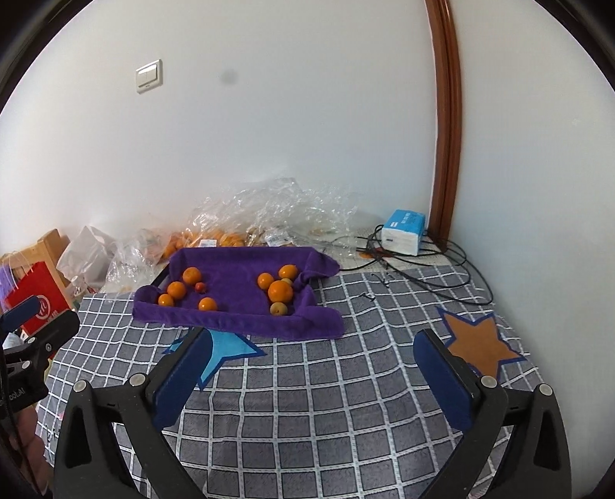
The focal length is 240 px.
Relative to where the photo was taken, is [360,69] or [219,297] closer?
[219,297]

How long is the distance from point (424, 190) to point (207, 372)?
2.237 feet

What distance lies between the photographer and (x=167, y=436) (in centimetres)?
18.9

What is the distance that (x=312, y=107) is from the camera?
1.687 feet

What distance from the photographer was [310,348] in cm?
32.0

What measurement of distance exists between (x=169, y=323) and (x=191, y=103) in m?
0.526

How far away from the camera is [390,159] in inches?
22.87

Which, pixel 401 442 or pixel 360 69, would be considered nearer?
pixel 401 442

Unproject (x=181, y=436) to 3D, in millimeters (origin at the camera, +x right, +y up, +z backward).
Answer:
(-156, -224, -193)

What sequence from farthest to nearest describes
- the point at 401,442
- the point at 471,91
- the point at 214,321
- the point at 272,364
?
1. the point at 471,91
2. the point at 214,321
3. the point at 272,364
4. the point at 401,442

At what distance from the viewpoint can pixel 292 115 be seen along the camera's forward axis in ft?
1.709

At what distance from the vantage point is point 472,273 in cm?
47.7

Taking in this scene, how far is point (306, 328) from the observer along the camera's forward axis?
33.1 centimetres

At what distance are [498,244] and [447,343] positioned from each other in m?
0.281

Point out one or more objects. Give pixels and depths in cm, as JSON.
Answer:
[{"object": "purple towel", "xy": [235, 280], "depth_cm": 46.1}, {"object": "small yellowish fruit", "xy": [278, 308], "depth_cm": 36.1}, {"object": "small red fruit", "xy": [199, 287], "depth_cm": 42.3}, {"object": "blue-white tissue pack", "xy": [403, 232], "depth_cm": 49.9}]

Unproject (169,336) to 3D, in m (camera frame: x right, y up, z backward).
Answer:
(-0.236, -0.144, -0.338)

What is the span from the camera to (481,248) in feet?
1.540

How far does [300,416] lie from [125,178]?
2.507 feet
